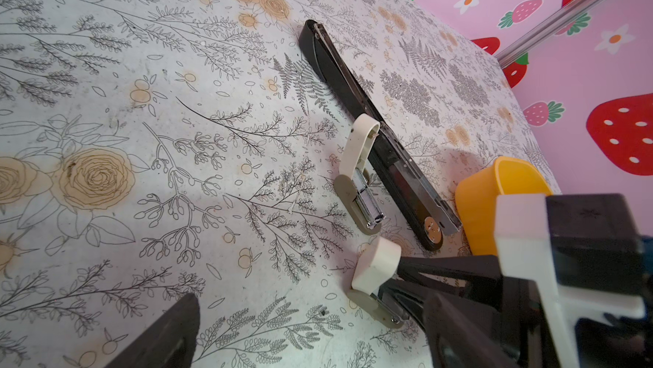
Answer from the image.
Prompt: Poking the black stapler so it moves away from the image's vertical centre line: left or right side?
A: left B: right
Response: A

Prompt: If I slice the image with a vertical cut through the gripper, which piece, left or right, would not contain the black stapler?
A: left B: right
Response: A

